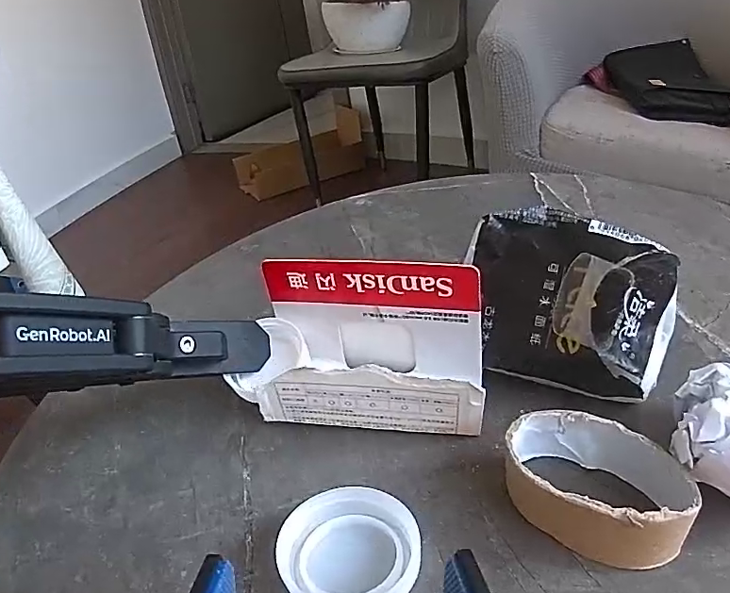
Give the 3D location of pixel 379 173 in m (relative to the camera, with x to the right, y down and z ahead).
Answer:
(0.048, -0.391, 1.811)

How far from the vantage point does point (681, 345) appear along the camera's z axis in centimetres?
21.6

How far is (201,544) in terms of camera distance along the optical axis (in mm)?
163

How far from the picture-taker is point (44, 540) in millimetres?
167

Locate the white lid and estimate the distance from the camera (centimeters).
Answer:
(349,552), 15.3 centimeters

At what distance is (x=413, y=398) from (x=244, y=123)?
262.0 centimetres

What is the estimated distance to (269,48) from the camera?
2.589 m

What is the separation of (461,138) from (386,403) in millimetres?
1664

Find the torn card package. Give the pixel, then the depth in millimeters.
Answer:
[373,345], 208 millimeters

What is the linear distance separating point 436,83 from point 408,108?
136mm

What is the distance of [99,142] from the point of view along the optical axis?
6.713 ft

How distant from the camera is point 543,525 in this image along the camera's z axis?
0.494 feet

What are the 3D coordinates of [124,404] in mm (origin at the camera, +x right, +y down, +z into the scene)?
(-101, 43, 224)

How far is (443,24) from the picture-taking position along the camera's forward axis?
4.681ft

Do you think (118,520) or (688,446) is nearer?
(688,446)

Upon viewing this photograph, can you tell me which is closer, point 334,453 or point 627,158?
point 334,453

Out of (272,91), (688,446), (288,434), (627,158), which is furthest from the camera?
(272,91)

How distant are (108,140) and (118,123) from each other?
0.083 meters

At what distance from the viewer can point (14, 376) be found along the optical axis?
10.8cm
